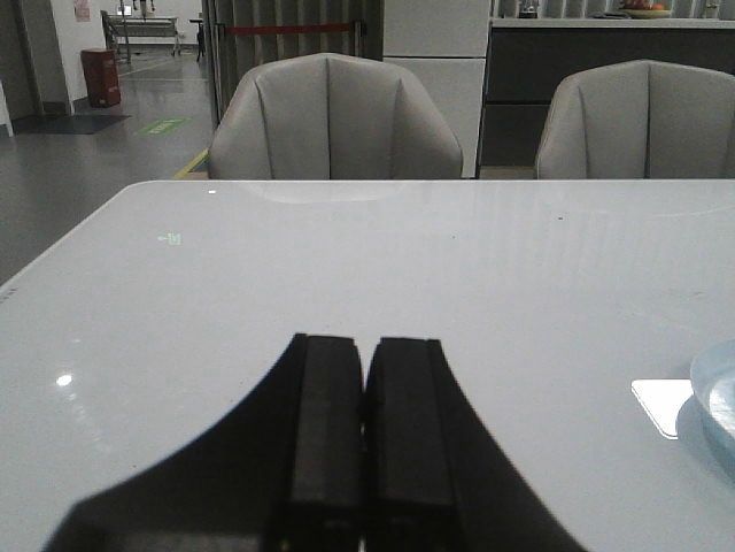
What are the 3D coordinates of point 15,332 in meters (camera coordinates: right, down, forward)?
(-0.302, 0.070, 0.486)

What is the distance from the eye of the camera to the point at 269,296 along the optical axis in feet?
1.797

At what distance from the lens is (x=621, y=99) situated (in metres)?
1.104

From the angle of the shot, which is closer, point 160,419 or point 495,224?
point 160,419

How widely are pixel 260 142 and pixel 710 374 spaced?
910 mm

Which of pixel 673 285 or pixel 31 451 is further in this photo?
pixel 673 285

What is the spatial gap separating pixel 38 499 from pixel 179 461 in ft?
1.043

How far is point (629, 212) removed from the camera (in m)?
0.785

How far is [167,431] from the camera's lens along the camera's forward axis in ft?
1.222

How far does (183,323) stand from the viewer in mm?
501

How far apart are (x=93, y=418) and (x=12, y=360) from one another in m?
0.117

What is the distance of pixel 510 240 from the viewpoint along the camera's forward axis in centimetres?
68.5

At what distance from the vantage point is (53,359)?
1.476 ft

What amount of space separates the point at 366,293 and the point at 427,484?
1.574 ft

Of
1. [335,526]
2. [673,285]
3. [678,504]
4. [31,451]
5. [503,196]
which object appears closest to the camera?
[335,526]

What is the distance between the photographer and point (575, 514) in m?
0.314

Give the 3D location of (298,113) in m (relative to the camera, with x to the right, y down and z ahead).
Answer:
(-0.147, -0.287, 1.180)

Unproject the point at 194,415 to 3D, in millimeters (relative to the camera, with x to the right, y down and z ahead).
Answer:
(-119, 113, 388)

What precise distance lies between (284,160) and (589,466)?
94.2 centimetres

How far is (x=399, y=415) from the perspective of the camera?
0.290 ft

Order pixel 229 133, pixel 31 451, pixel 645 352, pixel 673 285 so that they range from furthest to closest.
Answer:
pixel 229 133 > pixel 673 285 > pixel 645 352 > pixel 31 451

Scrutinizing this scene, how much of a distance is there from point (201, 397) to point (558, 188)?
668mm

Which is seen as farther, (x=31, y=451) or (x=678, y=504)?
(x=31, y=451)
